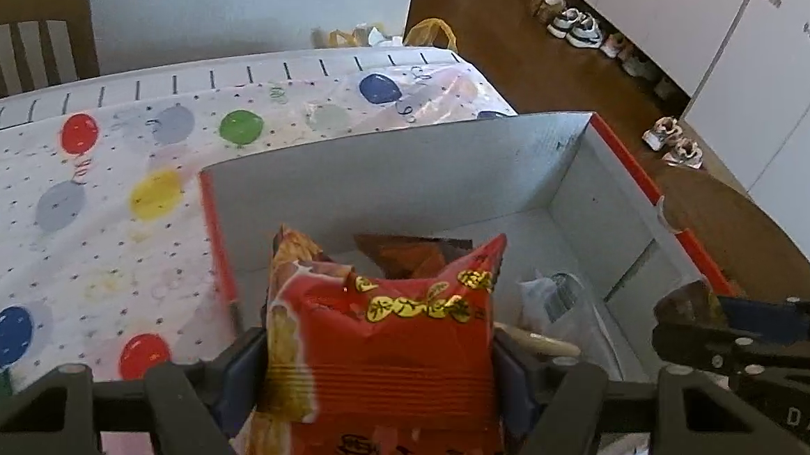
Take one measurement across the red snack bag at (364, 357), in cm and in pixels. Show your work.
True size ≈ 5.5 cm
Endpoints: (268, 356), (492, 360)
Size in pixels = sqrt((492 - 268)^2 + (360 - 356)^2) = 224 px
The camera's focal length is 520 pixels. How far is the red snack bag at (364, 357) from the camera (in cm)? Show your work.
Depth = focal length * true size / size in pixels = 520 * 5.5 / 224 = 12.8 cm
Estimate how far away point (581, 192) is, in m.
0.377
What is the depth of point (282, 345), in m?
0.123
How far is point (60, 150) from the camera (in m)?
0.390
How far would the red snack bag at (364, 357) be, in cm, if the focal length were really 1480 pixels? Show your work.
Depth = focal length * true size / size in pixels = 1480 * 5.5 / 224 = 36.3 cm
